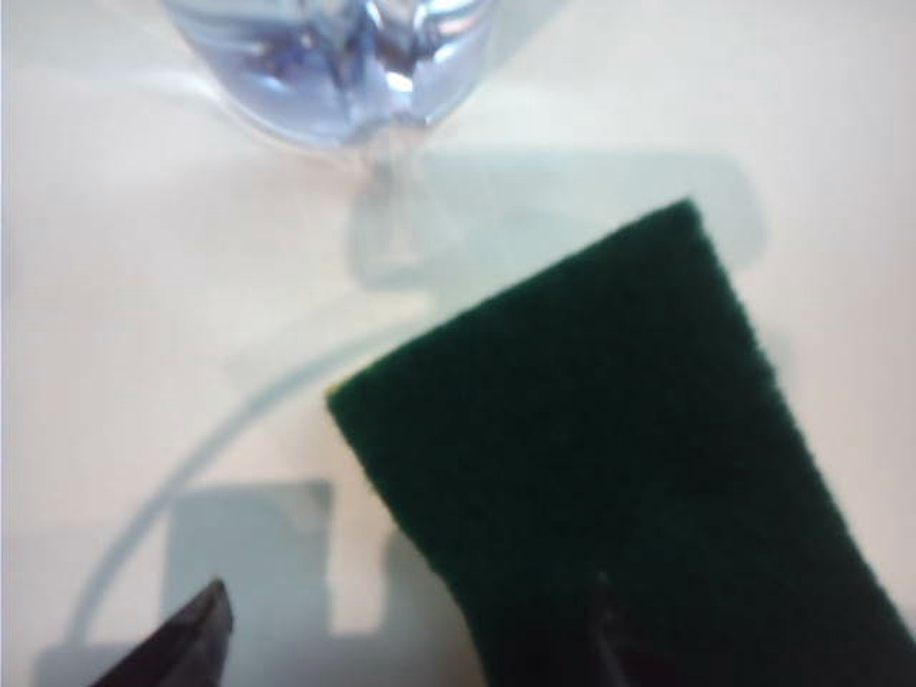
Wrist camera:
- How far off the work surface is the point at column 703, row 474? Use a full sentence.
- Relative to the work surface, the height of the point at column 703, row 474 is 27 millimetres.
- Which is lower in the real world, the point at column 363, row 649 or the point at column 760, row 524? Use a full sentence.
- Of the point at column 363, row 649 and the point at column 760, row 524, the point at column 363, row 649 is lower.
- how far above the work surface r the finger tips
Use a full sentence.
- To bring its tips level with the work surface, the hand must descend 34 millimetres.
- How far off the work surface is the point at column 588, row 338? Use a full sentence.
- Relative to the work surface, the height of the point at column 588, row 338 is 29 millimetres.
